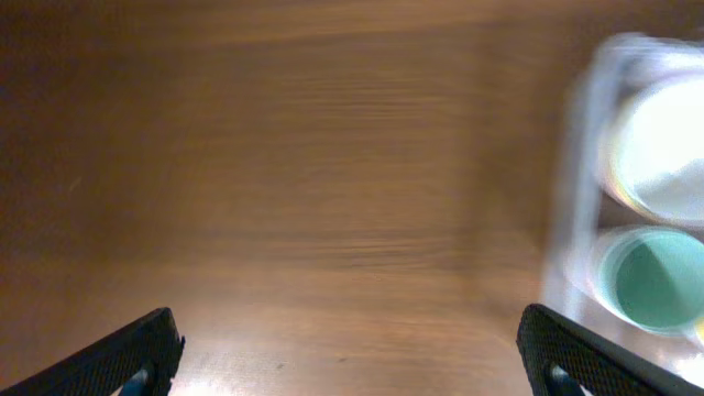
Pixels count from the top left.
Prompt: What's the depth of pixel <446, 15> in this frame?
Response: Roughly 39.8 centimeters

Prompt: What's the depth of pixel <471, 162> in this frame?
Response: Roughly 39.1 centimeters

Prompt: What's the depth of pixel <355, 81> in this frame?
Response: Roughly 41.5 centimeters

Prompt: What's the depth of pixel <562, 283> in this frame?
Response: Roughly 37.1 centimeters

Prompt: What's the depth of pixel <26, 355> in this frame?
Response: Roughly 49.0 centimeters

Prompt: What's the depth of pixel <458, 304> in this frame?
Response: Roughly 39.0 centimeters

